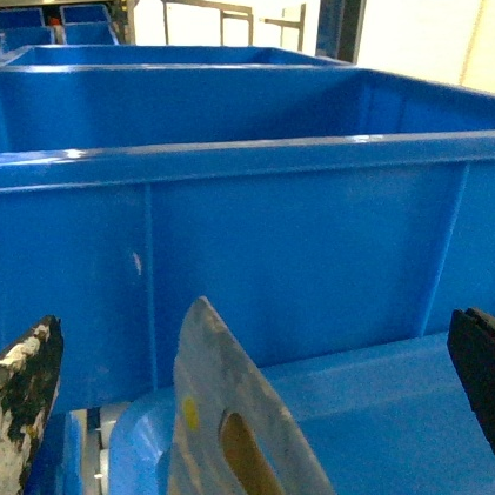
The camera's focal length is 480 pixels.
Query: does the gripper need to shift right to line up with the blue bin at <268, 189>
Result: Yes.
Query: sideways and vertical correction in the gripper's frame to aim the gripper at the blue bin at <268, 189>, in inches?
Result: Right: 0.7 inches, then down: 1.9 inches.
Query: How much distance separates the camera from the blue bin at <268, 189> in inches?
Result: 10.2 inches.
